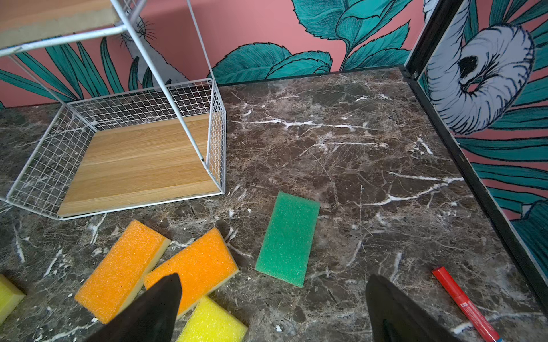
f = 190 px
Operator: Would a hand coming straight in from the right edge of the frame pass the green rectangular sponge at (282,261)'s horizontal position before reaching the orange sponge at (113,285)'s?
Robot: Yes
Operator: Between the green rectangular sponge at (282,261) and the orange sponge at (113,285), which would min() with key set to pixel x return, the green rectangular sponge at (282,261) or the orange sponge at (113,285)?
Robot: The orange sponge
